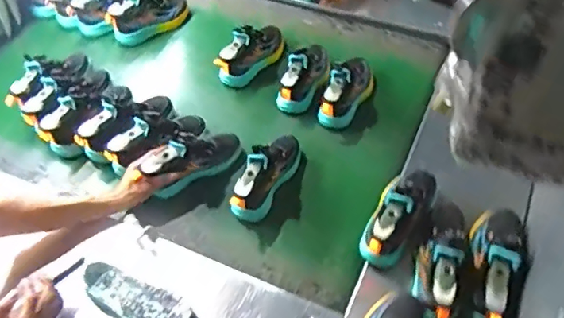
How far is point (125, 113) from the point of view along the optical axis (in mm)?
941

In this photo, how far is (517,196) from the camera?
35.29 inches

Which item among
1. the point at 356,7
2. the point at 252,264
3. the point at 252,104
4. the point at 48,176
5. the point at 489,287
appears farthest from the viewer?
the point at 356,7

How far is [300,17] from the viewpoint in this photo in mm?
1238

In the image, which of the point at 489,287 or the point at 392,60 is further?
the point at 392,60

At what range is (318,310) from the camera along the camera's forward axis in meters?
0.81

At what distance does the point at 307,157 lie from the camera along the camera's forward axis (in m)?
1.00

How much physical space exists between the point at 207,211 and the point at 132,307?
0.23m

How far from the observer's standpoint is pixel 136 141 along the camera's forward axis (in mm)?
935

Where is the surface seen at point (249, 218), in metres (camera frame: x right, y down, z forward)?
(-0.058, 0.106, 0.914)

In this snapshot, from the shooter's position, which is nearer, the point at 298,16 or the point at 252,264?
the point at 252,264

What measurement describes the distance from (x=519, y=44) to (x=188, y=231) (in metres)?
0.67

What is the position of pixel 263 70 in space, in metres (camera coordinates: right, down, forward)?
(-0.042, -0.199, 1.141)

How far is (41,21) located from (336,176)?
787mm

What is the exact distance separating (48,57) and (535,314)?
97.0 cm

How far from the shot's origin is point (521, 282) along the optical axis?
73.7 centimetres

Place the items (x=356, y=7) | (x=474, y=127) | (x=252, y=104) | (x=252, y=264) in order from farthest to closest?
(x=356, y=7), (x=252, y=104), (x=252, y=264), (x=474, y=127)

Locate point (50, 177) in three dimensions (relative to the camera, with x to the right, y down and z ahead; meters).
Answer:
(-0.452, 0.036, 0.992)

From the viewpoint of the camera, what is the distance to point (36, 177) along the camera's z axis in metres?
0.98

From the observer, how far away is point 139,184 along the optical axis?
901 mm

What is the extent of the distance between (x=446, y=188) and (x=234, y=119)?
0.45 metres

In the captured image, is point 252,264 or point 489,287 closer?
point 489,287

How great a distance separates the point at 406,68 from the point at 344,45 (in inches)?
6.19
